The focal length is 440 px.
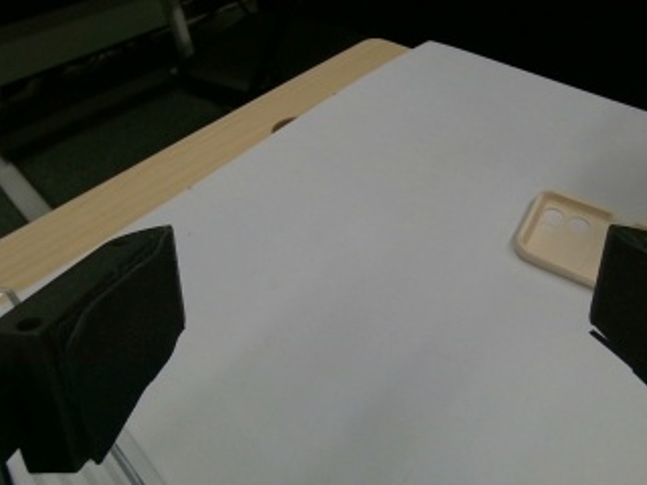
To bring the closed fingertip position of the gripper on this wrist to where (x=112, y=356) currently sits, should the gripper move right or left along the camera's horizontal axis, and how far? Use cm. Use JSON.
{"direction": "left", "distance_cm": 5.2}

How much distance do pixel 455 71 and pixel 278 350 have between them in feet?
1.359

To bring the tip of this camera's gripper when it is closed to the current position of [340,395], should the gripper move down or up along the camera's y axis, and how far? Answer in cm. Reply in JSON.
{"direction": "down", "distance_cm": 8.9}

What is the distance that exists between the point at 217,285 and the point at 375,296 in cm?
11.9

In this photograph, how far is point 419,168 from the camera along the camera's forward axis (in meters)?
0.412

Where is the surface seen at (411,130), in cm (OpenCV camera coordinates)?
(9.2, -11.7, 45.1)

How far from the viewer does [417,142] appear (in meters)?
0.438

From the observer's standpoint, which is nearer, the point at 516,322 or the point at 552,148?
the point at 516,322

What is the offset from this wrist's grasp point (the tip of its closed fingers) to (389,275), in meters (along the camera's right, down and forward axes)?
(0.031, 0.019, 0.220)

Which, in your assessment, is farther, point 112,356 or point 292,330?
point 292,330

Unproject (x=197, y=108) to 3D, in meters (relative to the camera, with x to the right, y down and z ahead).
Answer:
(-0.467, -0.502, 1.669)

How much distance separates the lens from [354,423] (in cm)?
26.2

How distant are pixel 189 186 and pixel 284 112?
0.561ft

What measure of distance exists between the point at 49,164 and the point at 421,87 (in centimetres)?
140.4

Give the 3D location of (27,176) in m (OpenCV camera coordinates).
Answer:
(-0.931, -0.208, 1.448)

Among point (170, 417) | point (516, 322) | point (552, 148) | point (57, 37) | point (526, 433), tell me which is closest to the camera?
point (526, 433)

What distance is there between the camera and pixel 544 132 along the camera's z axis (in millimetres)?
437

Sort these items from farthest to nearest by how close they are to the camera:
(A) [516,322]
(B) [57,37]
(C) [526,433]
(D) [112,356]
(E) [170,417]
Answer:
(B) [57,37]
(A) [516,322]
(E) [170,417]
(C) [526,433]
(D) [112,356]

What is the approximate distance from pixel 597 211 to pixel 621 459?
0.663 feet

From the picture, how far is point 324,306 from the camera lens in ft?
1.046

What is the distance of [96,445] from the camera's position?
0.066 metres

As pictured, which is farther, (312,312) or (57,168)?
(57,168)

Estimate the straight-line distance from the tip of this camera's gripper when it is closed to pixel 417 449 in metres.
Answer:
0.182

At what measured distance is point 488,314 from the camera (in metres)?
0.303

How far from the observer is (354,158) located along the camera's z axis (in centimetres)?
42.6

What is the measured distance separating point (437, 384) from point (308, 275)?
0.124m

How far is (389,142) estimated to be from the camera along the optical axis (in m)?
0.441
